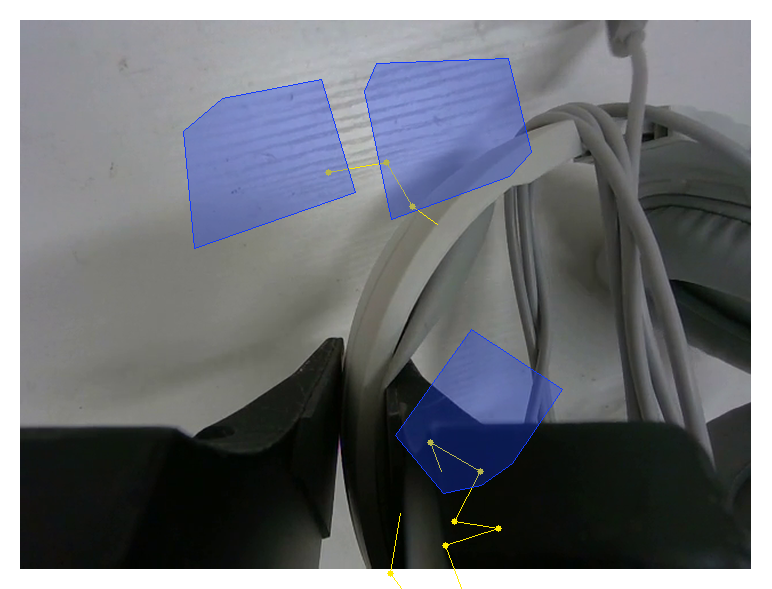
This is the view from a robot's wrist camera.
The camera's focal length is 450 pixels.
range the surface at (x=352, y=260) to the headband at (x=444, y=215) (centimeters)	7
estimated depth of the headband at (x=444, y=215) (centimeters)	11
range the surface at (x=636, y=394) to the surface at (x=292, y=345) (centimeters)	12
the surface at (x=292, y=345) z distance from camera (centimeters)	18
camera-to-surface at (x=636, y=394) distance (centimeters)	13
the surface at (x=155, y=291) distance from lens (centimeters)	16
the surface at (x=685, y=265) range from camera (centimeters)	15
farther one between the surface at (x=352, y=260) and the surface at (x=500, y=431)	surface at (x=352, y=260)
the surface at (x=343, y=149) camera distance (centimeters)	17
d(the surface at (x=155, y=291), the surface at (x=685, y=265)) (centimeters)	18
